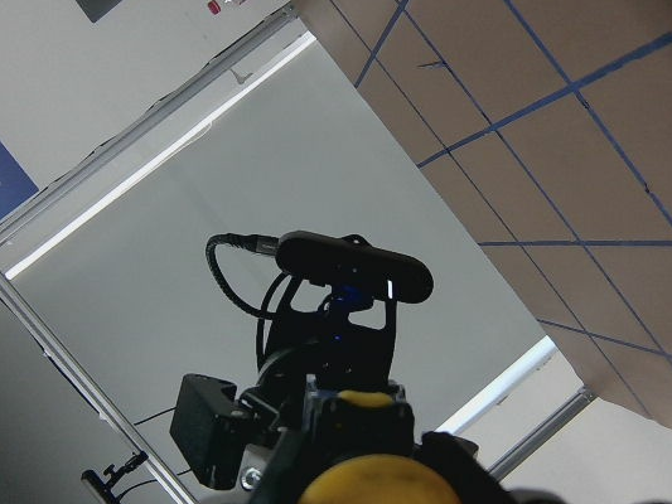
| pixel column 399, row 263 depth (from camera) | 31.9 cm |
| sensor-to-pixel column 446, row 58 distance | 91.1 cm |
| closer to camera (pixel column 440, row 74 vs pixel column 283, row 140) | pixel column 440, row 74 |
